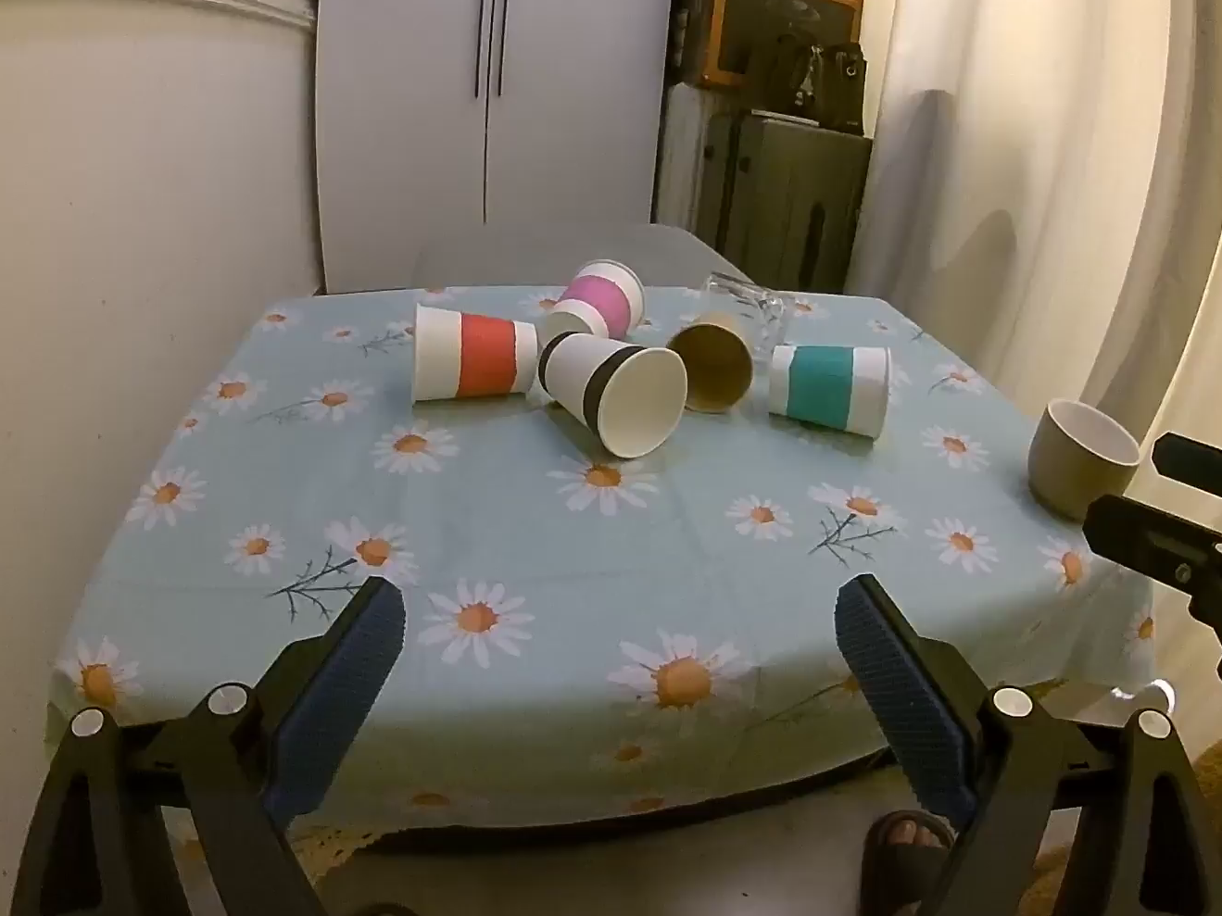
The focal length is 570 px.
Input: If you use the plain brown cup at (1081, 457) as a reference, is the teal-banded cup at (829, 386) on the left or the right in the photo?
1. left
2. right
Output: 1
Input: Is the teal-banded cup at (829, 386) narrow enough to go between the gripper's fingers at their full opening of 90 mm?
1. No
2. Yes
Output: 2
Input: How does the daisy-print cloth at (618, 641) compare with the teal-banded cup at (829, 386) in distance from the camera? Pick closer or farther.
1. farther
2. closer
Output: 2
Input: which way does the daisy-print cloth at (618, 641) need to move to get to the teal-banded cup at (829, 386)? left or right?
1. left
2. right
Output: 2
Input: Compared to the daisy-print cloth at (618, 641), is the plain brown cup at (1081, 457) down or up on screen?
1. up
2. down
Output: 1
